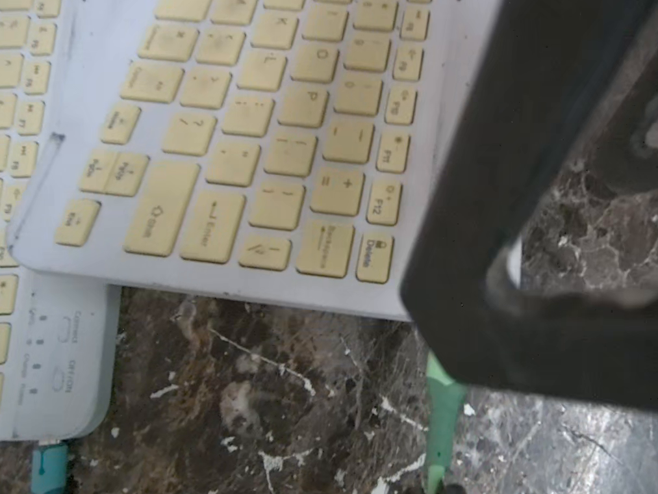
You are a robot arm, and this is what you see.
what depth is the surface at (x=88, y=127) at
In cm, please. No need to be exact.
16 cm

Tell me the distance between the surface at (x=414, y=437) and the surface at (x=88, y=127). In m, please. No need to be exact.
0.14 m

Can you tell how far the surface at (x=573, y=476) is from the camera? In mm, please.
134 mm

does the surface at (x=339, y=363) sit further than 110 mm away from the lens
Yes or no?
Yes

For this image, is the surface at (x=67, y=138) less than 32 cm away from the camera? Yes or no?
Yes

